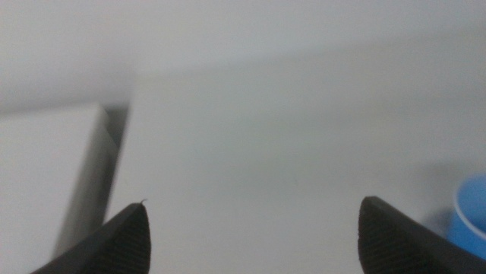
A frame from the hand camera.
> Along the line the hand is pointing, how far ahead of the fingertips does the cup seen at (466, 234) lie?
13.1cm
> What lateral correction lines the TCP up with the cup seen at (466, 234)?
Right: 18.0cm
